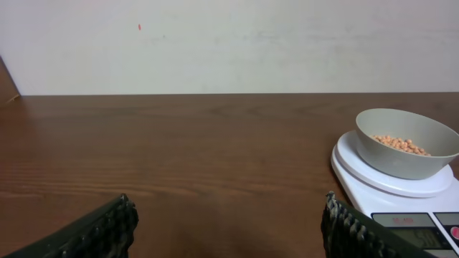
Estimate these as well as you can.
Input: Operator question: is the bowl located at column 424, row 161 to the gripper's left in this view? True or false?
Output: False.
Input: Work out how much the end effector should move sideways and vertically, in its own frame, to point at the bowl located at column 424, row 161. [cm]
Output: Right: 21.2 centimeters / down: 7.2 centimeters.
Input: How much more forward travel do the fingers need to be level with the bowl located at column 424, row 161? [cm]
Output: 14.2 centimeters.
